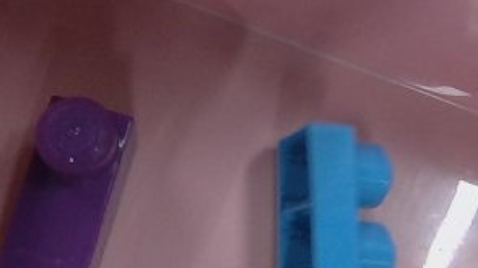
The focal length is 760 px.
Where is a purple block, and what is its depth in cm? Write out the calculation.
Location: (59, 221)
Edge pixels: (11, 219), (99, 244)
Span in pixels = √((99 − 11)² + (244 − 219)²) = 91 px
Actual span ≈ 3.2 cm
Distance = focal length × actual span / span in pixels = 760 × 3.2 / 91 = 26.7 cm
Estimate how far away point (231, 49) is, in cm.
31.6
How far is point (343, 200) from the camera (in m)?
0.273
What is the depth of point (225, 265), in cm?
30.0
